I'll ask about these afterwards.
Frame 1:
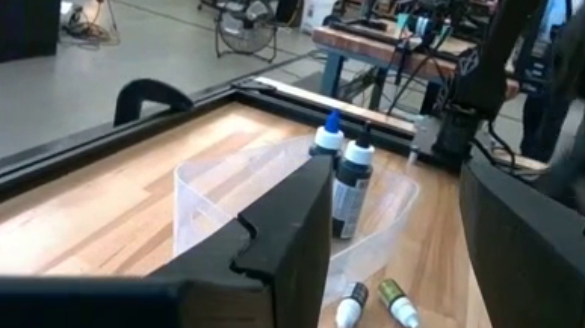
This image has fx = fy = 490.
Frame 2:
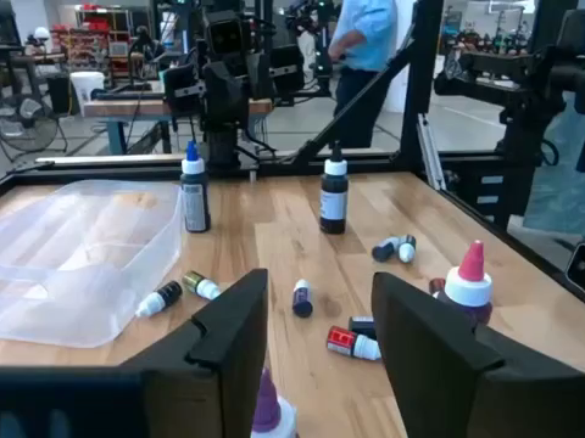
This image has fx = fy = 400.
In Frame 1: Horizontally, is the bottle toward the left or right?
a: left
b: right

b: right

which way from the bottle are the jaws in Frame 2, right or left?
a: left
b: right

b: right

